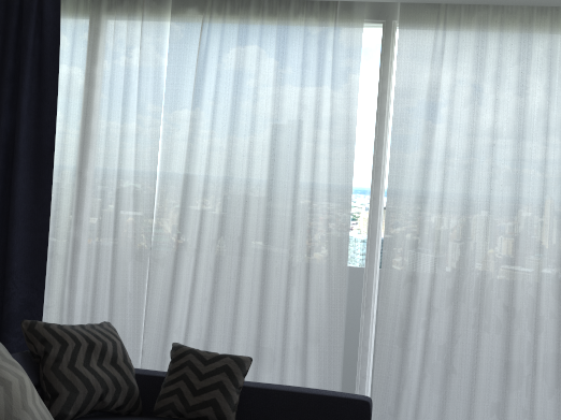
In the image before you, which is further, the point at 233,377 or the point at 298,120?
the point at 298,120

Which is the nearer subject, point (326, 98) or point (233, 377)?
point (233, 377)

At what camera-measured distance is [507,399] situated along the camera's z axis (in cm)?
501

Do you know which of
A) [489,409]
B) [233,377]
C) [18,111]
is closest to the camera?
[233,377]

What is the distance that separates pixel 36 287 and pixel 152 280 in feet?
2.23

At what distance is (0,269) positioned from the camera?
17.9 ft

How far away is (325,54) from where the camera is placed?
5.28 meters

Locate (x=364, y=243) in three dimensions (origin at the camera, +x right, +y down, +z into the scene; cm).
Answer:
(46, 18, 533)

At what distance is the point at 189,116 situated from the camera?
17.8 feet

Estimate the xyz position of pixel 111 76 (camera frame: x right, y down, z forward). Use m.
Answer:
(-0.98, -0.77, 5.43)

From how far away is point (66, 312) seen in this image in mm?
5388

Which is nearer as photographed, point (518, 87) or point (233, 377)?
point (233, 377)

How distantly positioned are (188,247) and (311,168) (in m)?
0.82

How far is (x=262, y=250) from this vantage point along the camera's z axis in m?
5.26

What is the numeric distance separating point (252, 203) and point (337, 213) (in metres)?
0.48

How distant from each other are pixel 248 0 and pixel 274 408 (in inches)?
89.9

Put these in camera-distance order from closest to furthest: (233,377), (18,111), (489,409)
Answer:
(233,377)
(489,409)
(18,111)

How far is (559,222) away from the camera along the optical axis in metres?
5.04

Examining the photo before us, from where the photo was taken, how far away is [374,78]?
17.6ft

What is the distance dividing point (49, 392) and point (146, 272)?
1277 mm

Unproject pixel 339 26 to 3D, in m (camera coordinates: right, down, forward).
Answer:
(0.32, -1.02, 5.32)

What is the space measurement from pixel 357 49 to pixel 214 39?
0.82m

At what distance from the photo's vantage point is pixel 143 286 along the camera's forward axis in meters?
5.35
